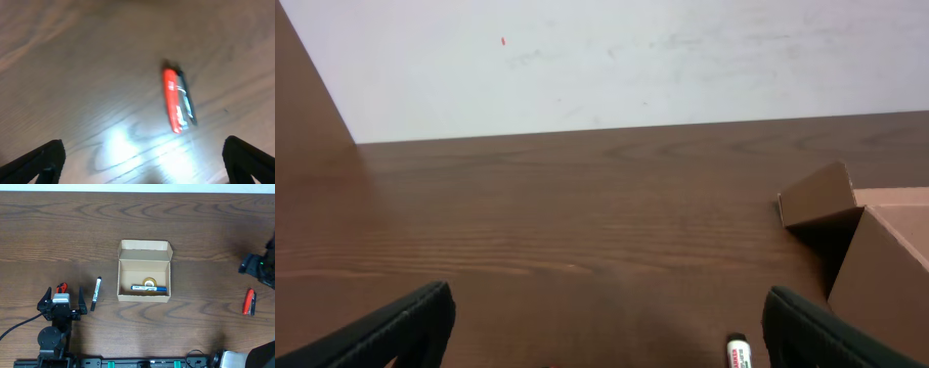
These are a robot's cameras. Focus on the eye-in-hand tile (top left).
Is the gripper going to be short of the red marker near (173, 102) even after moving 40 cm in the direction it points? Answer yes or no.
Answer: no
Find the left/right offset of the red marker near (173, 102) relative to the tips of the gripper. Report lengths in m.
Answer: My estimate is 0.05 m right.
